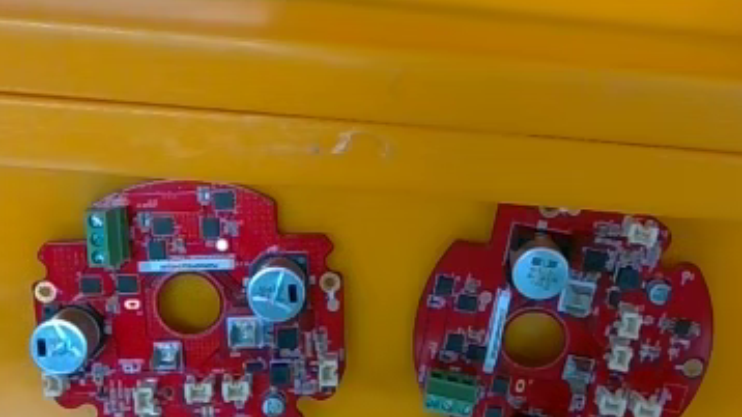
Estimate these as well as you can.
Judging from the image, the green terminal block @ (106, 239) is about 0.6 inches long.
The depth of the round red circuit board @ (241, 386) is 9.8 inches.
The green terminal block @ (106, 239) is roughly 0.4 inches across.
